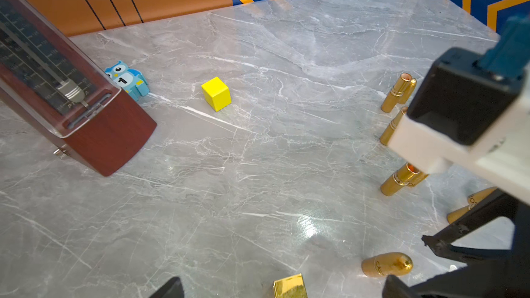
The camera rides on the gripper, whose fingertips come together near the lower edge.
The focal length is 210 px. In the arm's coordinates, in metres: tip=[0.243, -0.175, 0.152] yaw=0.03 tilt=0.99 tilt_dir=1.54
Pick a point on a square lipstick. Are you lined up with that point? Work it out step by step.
Square lipstick: at (291, 295)
Where the gripper would land if lowered vertically: (277, 289)
Gap right in the picture ≈ 0.010 m
Gap up in the picture ≈ -0.003 m
Picture right, in the arm's axes = (cos(yaw), sin(yaw)) = (cos(0.03), sin(0.03)) = (1.000, 0.030)
Picture up, in the arm's axes = (-sin(yaw), cos(yaw)) = (-0.030, 1.000)
Move = gap right × picture right + gap up × picture up = 0.010 × (1.000, 0.030) + (-0.003) × (-0.030, 1.000) = (0.010, -0.003) m
Target = tip + move = (0.243, -0.175) + (0.010, -0.003) = (0.253, -0.178) m
Distance to move = √(0.010² + (-0.003)²) = 0.010 m
Lined up (within 0.02 m)? 0.010 < 0.02, so yes
